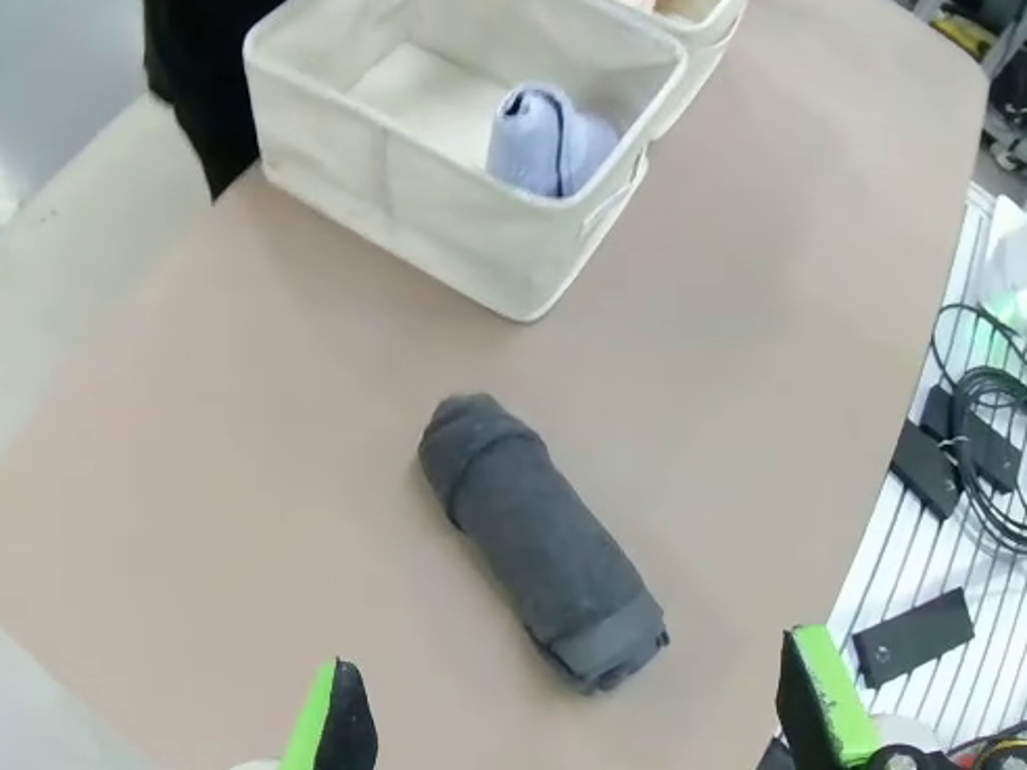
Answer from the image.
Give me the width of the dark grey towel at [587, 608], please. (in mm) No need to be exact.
Around 70 millimetres.

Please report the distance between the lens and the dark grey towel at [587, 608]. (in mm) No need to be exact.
Around 443 millimetres.

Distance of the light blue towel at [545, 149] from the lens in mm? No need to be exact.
Around 497 millimetres.

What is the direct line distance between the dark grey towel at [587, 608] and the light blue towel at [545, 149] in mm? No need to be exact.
Around 308 millimetres.

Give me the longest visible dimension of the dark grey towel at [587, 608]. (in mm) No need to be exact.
Around 211 millimetres.

